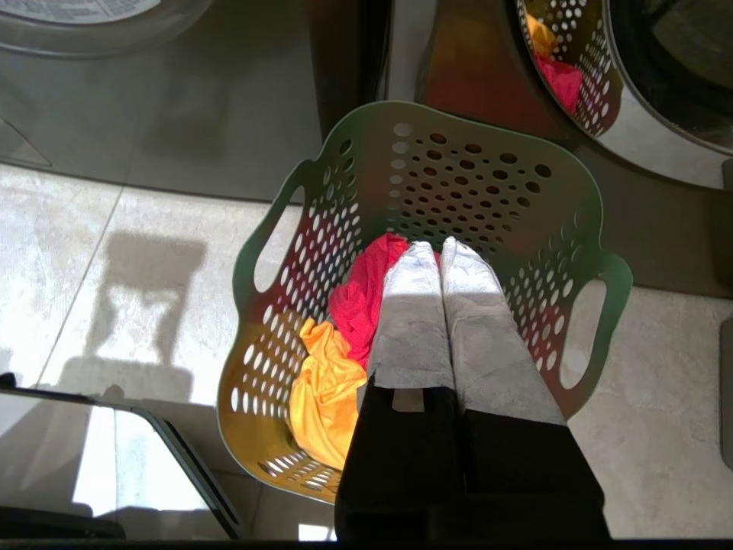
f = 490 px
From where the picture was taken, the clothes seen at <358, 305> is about 59.2 cm away.
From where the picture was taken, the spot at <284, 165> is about 68.0 cm away.
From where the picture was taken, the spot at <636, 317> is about 74.3 cm away.
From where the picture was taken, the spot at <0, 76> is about 58.8 cm away.
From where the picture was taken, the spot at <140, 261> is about 76.2 cm away.
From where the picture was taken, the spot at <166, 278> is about 75.3 cm away.
